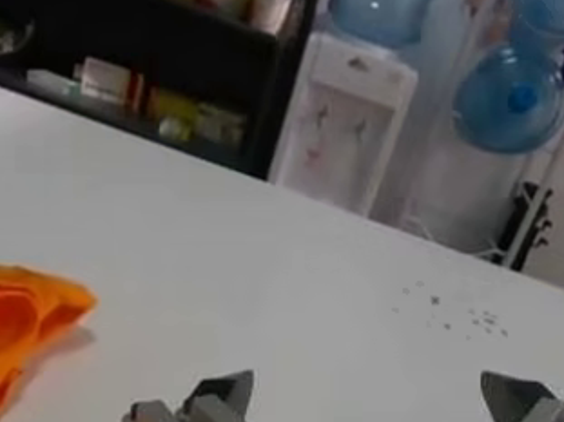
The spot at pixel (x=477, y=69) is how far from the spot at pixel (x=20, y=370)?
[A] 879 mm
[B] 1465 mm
[B] 1465 mm
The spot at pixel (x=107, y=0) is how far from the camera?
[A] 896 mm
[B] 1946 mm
[B] 1946 mm
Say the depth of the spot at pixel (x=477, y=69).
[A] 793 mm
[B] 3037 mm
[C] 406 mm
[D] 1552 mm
[D] 1552 mm
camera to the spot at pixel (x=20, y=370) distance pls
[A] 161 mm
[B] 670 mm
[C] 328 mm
[C] 328 mm
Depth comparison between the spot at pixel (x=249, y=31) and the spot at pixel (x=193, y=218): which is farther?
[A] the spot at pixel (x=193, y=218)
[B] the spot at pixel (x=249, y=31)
[B] the spot at pixel (x=249, y=31)
